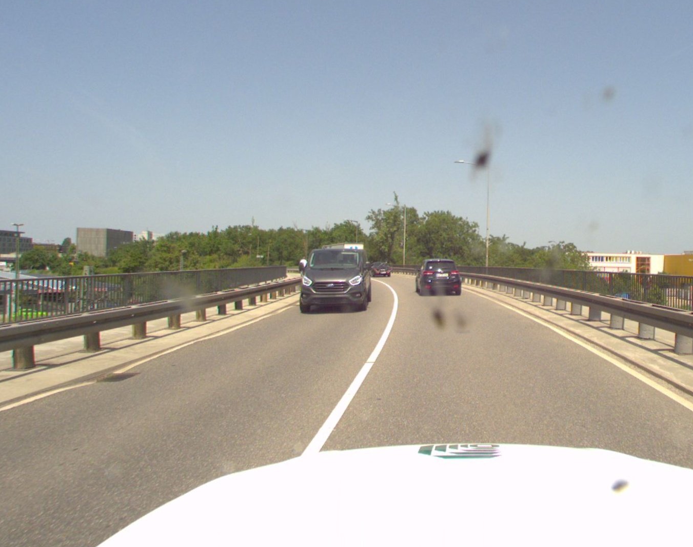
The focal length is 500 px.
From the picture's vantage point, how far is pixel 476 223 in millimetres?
65614

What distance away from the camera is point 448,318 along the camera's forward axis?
1282cm

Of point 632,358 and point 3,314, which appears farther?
point 3,314

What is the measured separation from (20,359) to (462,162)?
3151cm

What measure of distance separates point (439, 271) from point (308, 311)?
21.1ft

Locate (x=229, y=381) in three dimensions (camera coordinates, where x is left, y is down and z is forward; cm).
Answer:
(145, 139, 704)

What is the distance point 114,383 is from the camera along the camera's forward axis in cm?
742

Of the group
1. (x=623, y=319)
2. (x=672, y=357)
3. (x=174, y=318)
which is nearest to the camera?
(x=672, y=357)

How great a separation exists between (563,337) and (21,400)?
26.4 ft

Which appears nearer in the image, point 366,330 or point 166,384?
point 166,384

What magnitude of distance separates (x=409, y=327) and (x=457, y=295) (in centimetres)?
1002

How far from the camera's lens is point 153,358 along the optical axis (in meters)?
9.03

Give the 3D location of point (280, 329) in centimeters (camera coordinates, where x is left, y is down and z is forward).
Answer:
(141, 128, 1214)

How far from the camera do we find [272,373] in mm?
7266

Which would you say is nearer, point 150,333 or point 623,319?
point 623,319

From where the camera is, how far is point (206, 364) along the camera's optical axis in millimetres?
8396

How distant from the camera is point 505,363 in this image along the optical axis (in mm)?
6979

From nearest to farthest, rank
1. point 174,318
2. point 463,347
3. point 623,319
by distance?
point 463,347 < point 623,319 < point 174,318

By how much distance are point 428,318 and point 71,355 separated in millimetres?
7509

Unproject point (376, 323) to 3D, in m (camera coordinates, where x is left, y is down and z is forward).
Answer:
(-0.80, 1.20, 12.39)

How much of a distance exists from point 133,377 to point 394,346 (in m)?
3.91

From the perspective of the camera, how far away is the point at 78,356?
8796mm

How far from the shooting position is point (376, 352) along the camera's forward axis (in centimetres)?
835
